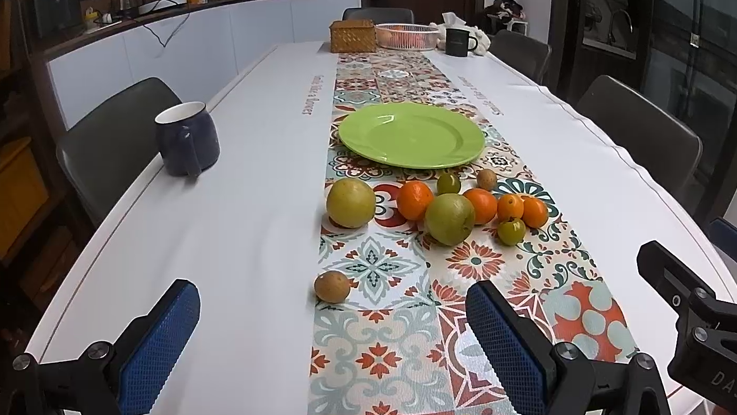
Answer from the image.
Input: Give your best guess for how wide the small brown round fruit @ (x=331, y=287) is. I need it in cm. A rough figure will do.
Output: Approx. 3 centimeters.
Input: From where this photo was taken, how far away is the dark blue mug @ (x=185, y=131), in cm? A rough figure will do.
Output: Approx. 39 centimeters.
Input: Next, the distance between the green plate @ (x=407, y=135) and the small brown round fruit @ (x=331, y=287). I need it in cm. A rough figure will do.
Output: Approx. 31 centimeters.
